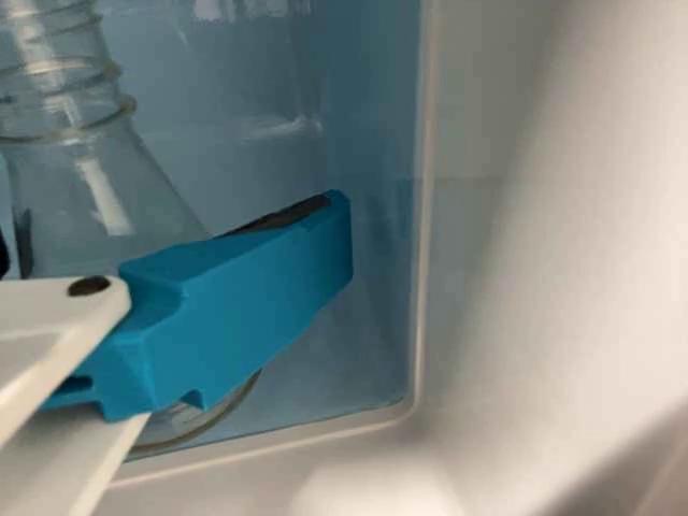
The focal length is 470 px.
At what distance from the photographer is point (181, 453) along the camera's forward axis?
153 mm

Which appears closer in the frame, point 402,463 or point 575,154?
point 575,154

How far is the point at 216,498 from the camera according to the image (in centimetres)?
14.7

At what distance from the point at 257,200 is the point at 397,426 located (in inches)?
4.58

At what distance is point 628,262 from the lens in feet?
0.229

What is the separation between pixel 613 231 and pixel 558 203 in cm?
1.1

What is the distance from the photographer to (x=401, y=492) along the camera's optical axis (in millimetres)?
147

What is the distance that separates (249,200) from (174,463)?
0.372 feet

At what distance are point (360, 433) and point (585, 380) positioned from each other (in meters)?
0.095

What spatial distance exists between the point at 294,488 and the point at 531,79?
0.133 metres

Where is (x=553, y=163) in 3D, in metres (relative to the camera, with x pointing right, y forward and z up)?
(0.036, 0.079, 0.016)

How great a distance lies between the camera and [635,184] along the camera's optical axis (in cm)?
6.6

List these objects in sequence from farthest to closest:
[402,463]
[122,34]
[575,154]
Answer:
[122,34] → [402,463] → [575,154]

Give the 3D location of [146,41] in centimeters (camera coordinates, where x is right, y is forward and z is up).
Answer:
(-8.3, 20.4, 9.4)

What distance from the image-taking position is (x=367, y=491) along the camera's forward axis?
0.148m

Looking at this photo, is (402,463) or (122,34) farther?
(122,34)

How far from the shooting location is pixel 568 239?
0.261 feet

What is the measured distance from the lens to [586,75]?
70 millimetres

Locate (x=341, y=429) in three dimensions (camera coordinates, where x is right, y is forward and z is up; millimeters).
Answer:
(1, 160, -58)

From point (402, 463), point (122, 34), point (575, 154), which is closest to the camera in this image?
point (575, 154)

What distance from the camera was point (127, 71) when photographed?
0.683ft
